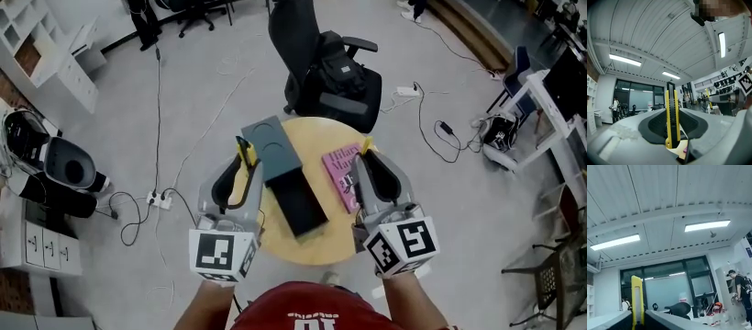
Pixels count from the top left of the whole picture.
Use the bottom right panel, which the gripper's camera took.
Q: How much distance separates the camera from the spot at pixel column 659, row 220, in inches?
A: 87.0 in.
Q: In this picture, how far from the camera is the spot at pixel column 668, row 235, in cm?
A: 278.5 cm.
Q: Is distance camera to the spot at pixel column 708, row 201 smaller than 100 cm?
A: No.
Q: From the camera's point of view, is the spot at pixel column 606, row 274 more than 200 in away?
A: No.
